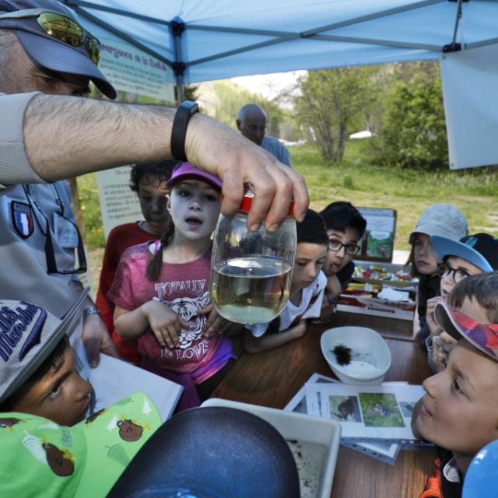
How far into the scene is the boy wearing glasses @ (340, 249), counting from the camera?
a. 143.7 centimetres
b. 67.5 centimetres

a

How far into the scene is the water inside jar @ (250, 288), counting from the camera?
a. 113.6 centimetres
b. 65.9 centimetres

b

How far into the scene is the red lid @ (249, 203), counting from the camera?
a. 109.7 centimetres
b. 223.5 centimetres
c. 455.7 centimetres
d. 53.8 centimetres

d

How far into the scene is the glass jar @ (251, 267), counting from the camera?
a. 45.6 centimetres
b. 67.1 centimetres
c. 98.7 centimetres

b

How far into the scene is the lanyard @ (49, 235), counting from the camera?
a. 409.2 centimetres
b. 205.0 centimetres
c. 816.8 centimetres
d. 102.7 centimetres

d

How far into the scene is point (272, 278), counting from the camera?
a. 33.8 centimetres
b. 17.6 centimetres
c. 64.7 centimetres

c

